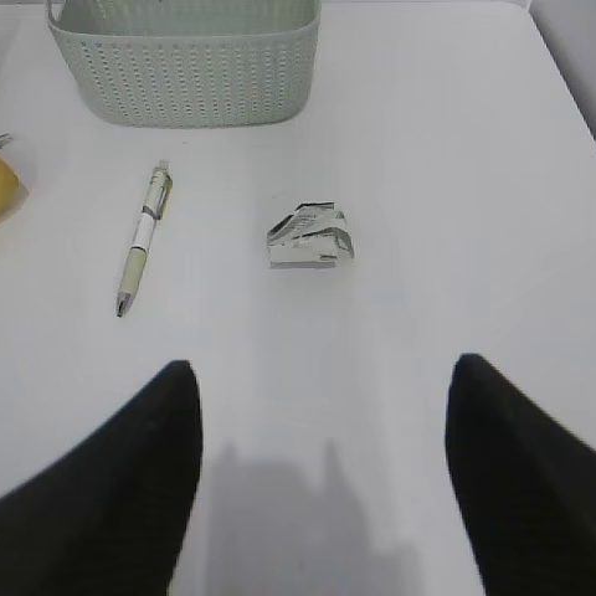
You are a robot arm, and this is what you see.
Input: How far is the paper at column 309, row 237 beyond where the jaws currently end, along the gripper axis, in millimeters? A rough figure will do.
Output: 303 millimeters.
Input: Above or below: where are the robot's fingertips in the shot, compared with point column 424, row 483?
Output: Above.
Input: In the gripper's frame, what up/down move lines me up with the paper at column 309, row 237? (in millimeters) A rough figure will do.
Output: Down 81 millimeters.
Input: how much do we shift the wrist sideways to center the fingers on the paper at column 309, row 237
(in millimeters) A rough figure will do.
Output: Left 7 millimeters.
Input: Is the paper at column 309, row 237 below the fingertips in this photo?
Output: No.
